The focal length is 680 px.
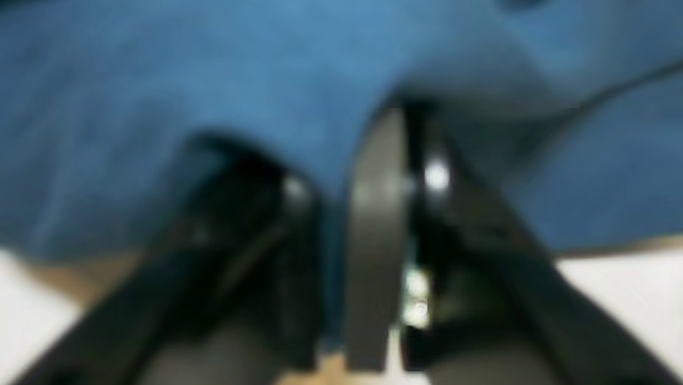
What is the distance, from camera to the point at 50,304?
0.200 m

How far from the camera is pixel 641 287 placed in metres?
0.233

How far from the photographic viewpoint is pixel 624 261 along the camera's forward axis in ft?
0.756

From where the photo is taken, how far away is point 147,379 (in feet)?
0.214

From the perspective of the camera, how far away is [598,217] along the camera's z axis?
20.8cm

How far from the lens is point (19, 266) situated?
198 mm

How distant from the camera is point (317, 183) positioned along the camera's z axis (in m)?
0.097

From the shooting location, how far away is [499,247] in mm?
84
